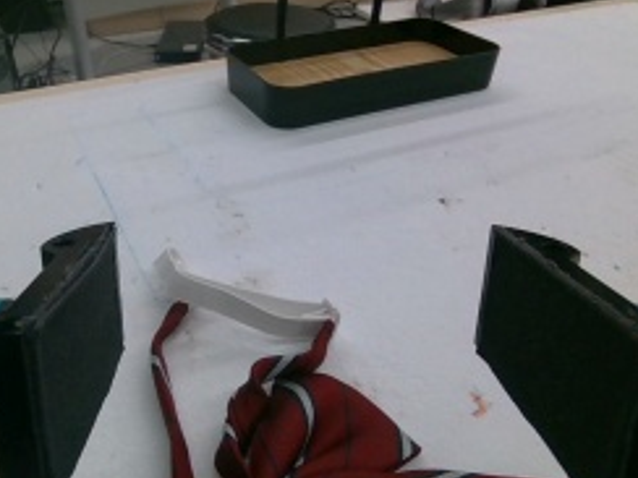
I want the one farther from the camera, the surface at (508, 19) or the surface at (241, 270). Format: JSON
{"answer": "surface at (508, 19)"}
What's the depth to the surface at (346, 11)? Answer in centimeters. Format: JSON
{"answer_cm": 300.2}
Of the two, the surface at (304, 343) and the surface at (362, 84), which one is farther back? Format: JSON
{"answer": "surface at (362, 84)"}
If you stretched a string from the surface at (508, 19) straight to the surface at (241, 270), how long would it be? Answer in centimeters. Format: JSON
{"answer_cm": 54.9}
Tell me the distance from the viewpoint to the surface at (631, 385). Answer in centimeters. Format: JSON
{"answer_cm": 7.4}
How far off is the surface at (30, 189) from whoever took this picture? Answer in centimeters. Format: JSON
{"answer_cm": 29.9}
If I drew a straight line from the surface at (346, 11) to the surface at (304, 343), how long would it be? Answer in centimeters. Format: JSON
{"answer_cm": 304.3}
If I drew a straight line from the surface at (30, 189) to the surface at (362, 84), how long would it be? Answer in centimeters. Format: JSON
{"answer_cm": 22.9}
